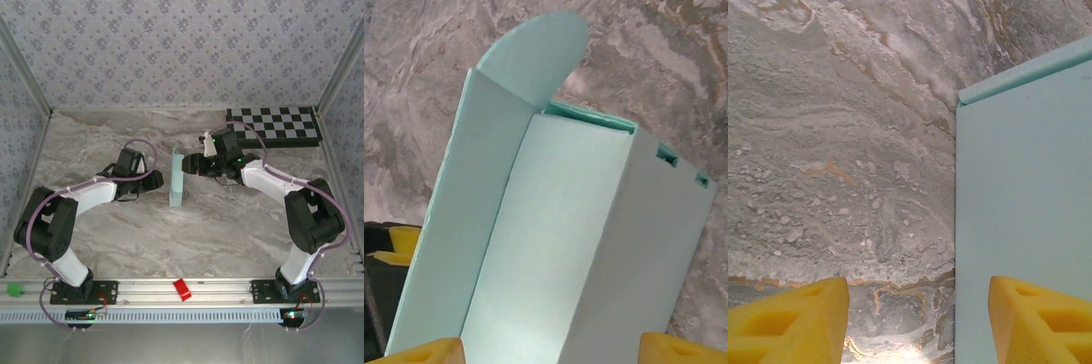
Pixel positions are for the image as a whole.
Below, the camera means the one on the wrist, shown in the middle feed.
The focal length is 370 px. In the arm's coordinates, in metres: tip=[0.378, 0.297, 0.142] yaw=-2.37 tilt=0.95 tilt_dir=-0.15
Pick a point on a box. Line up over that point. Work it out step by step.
Box: pixel (565, 270)
Spot straight below the gripper: (710, 330)
Offset right in the image ≈ -0.012 m
Offset up in the image ≈ 0.024 m
Image right, in the arm's axes = (cos(yaw), sin(yaw)) = (cos(-2.37), sin(-2.37)) = (-0.717, -0.697)
Image up, in the arm's axes = (-sin(yaw), cos(yaw)) = (0.697, -0.717)
Move = offset right × image right + offset up × image up = -0.012 × (-0.717, -0.697) + 0.024 × (0.697, -0.717) = (0.025, -0.009) m
Goal = tip + move = (0.378, 0.297) + (0.025, -0.009) = (0.403, 0.288) m
Distance to move = √(0.025² + (-0.009)²) = 0.027 m
Lined up before the move (within 0.02 m)? 0.027 ≥ 0.02, so no
